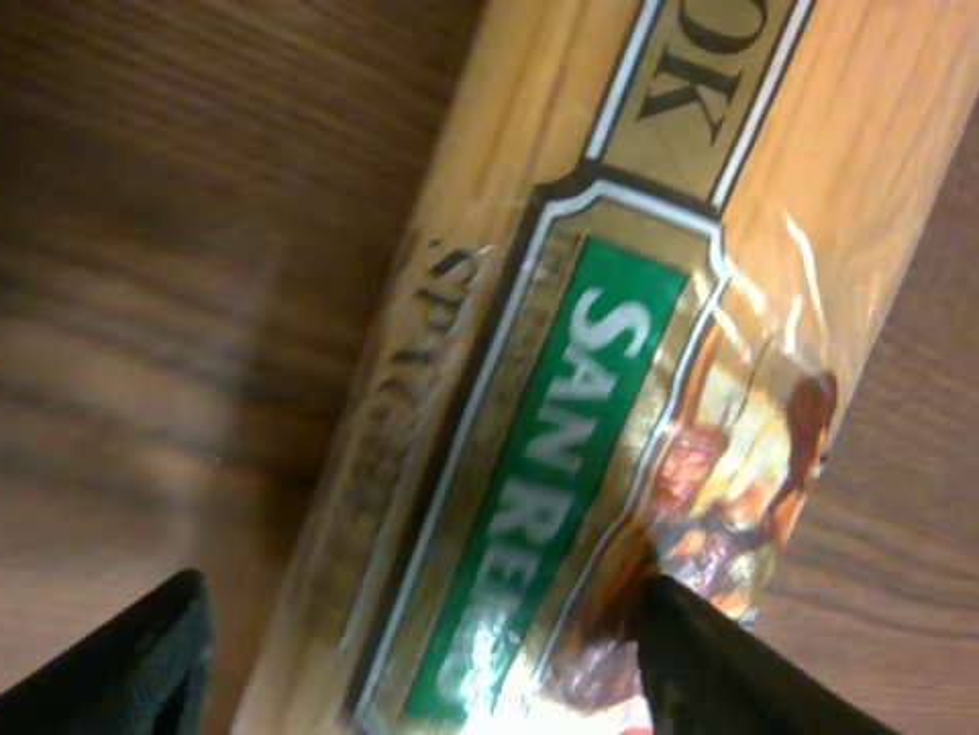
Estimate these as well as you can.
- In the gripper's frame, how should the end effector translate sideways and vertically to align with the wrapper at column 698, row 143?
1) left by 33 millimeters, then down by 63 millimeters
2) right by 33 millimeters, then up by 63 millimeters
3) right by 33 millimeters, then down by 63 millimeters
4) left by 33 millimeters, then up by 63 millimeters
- 2
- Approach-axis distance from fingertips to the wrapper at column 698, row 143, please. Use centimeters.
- 0.9 centimeters
